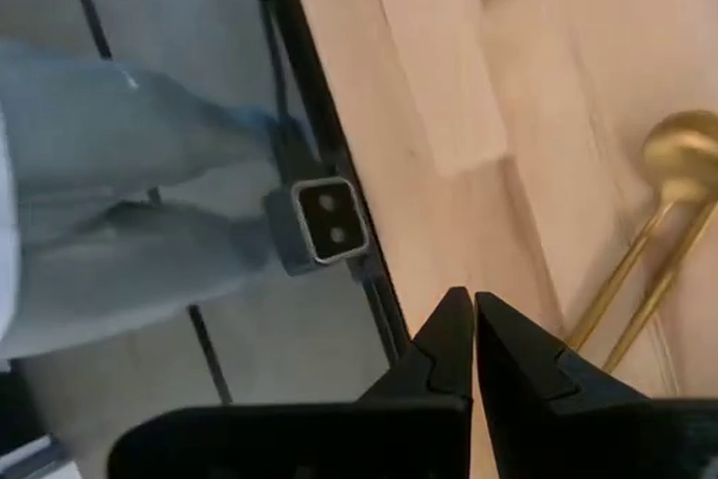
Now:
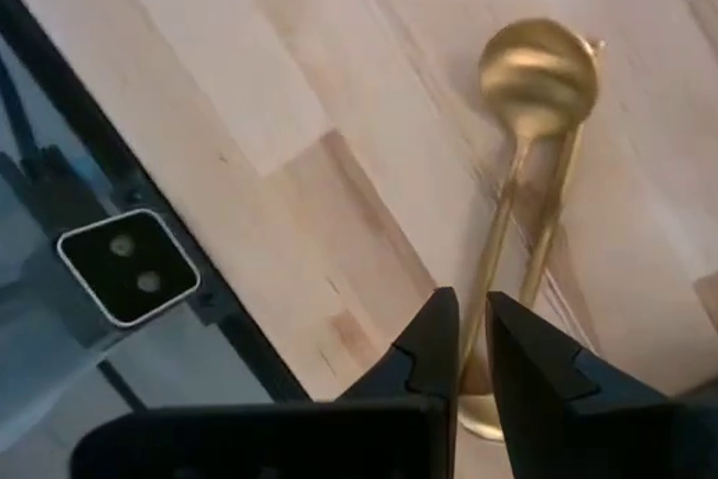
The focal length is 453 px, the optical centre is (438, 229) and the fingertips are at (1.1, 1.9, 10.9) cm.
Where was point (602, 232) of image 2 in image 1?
[714, 293]
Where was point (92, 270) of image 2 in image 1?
[308, 215]
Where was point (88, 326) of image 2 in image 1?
[295, 254]
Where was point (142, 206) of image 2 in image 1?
[343, 177]
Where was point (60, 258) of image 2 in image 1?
[291, 200]
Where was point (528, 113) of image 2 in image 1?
[677, 181]
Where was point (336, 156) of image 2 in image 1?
[505, 177]
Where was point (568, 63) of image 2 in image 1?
out of view
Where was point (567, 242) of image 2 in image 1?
[680, 293]
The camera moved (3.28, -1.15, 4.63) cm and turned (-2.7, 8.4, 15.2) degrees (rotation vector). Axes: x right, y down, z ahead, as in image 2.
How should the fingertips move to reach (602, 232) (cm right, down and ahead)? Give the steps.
Same point in image 1: (714, 293)
Lens distortion: small, but the shift is too small to rely on once the turn is undone
Depth: about 16.8 cm
Right of the camera = (x - centre x) * depth / focal length = (602 - 438) * 16.8 / 453 = 6.1 cm
Down from the camera = (y - centre y) * depth / focal length = (232 - 229) * 16.8 / 453 = 0.1 cm
From the fingertips = (right, down, depth) - fingertips = (6.1, 0.1, 16.8) - (1.1, 1.9, 10.9) = (5.0, -1.8, 5.9) cm
Is that point where the fingertips would close? no
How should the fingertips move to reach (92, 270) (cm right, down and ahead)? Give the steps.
Same point in image 1: (308, 215)
Lens distortion: small
Without the rotation = (308, 215) rotated by (2.7, -8.4, -15.2) degrees = (231, 238)
Shift in x = 231 - 92 = 139 px
Pixels from centre = 231 - 438 = -207 px
Depth = (focal length * move right - pixels from centre * move ahead) / shift = (453 * 3.28 - (-207) * 4.63) / 139 = (1485.84 - (-958.41)) / 139 = 2444.25 / 139 = 17.6 cm
Right of the camera: about -13.7 cm
Down from the camera: about 1.6 cm
From the fingertips = (right, down, depth) - fingertips = (-13.7, 1.6, 17.6) - (1.1, 1.9, 10.9) = (-14.8, -0.3, 6.7) cm
Is that point where the fingertips would close? no
